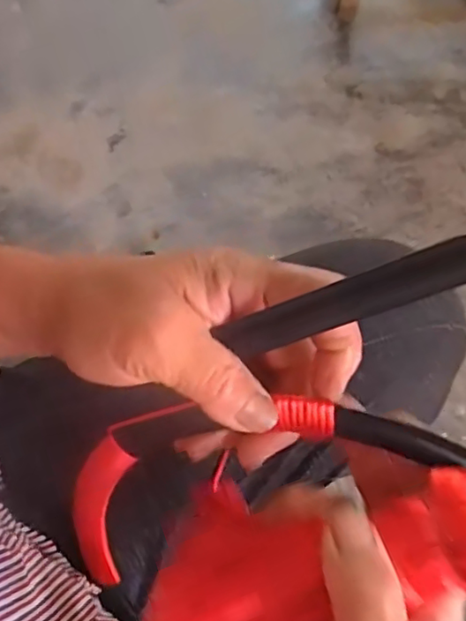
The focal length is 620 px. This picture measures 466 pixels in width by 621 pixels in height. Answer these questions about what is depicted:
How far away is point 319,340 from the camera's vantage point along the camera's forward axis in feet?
0.784

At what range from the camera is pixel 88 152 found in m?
0.969

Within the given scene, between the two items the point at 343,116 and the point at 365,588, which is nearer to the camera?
the point at 365,588

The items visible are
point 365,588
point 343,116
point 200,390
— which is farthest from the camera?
point 343,116

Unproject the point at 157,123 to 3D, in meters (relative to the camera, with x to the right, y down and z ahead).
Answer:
(-0.126, -0.307, 1.022)

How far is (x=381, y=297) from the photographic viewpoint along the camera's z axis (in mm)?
212

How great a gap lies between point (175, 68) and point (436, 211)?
1.616ft

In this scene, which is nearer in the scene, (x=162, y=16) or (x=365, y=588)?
(x=365, y=588)

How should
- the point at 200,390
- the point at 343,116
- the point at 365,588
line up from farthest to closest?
1. the point at 343,116
2. the point at 200,390
3. the point at 365,588

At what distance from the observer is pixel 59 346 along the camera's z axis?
9.58 inches

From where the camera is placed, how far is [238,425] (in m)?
0.241

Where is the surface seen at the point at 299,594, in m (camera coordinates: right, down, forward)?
(0.024, 0.104, 0.221)

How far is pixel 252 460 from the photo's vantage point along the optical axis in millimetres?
260

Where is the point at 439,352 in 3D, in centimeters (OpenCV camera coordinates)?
(12.8, 2.7, 39.2)

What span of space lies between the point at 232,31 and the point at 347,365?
0.980 m

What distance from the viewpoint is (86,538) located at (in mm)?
333

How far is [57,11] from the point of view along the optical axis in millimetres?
1053

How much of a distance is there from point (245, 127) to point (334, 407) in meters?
0.834

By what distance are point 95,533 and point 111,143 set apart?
0.754 m

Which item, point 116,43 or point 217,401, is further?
point 116,43

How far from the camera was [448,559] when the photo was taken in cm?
21.3

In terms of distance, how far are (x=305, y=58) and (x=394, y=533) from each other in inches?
37.74

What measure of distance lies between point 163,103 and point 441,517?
932mm
